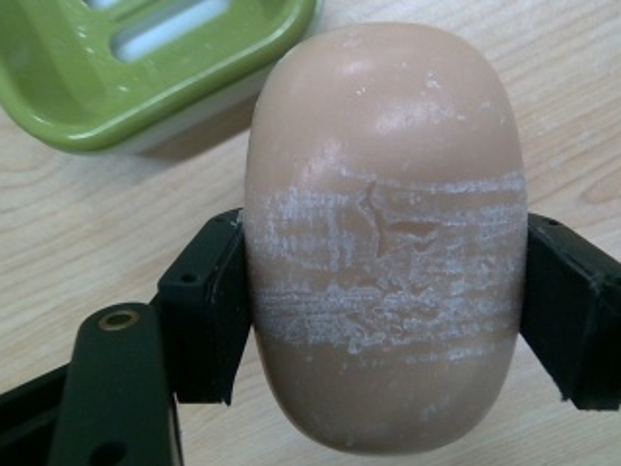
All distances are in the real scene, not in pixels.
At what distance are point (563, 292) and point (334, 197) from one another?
4.2cm

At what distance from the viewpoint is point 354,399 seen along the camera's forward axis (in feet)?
0.235

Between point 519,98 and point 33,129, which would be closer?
point 33,129

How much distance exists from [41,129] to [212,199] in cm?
5.6

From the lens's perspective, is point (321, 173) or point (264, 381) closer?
point (321, 173)

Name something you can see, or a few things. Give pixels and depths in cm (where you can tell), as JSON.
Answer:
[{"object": "green soap dish", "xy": [121, 88]}, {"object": "tan oval soap bar", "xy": [383, 233], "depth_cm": 6.5}]

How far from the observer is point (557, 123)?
0.465ft

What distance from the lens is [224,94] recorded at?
119mm

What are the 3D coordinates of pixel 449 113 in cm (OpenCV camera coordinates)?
(2.2, -1.9, 6.4)

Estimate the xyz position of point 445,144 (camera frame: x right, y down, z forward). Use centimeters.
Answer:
(2.1, -1.4, 6.3)

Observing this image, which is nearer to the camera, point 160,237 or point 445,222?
point 445,222

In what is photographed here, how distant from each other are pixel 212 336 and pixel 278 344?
0.013 metres

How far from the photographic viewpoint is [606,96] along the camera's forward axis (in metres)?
0.139

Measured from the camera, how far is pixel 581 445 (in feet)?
0.536

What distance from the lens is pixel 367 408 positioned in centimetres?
7.1

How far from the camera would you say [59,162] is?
15.8 centimetres

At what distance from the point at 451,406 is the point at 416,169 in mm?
41

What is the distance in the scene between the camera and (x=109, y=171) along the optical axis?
0.157 m
